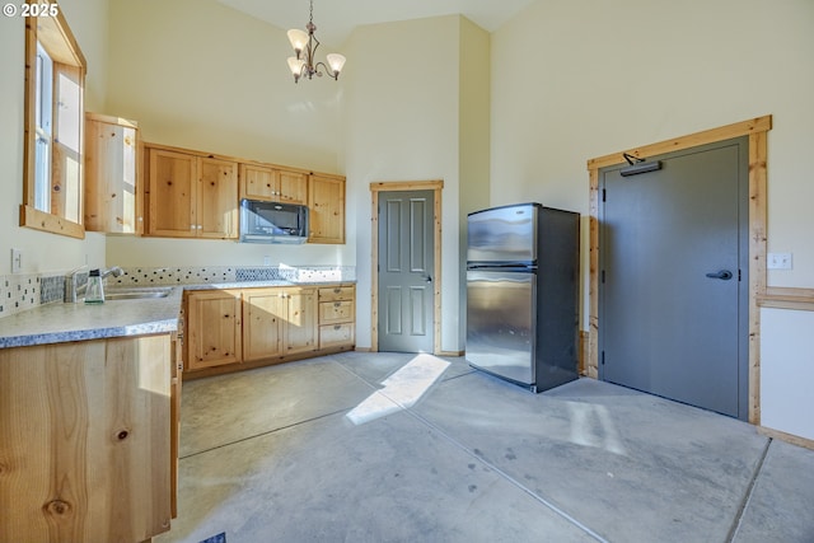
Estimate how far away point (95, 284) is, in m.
1.983
